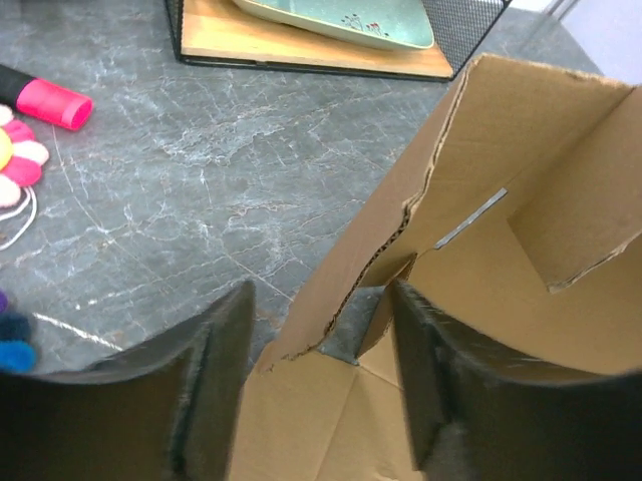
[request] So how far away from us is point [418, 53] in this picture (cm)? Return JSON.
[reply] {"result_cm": 42.3}
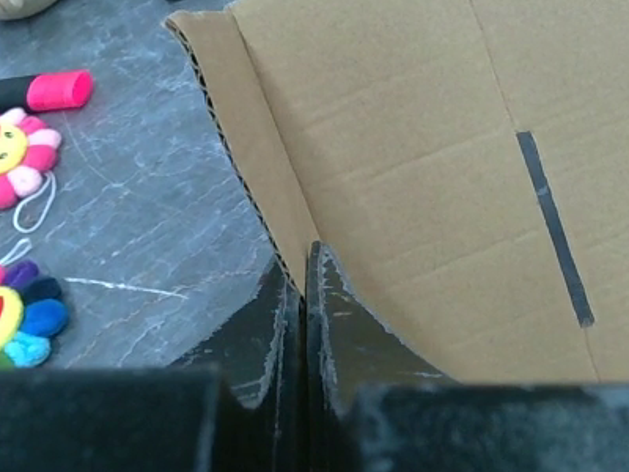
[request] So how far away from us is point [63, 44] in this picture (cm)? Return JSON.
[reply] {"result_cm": 41.8}
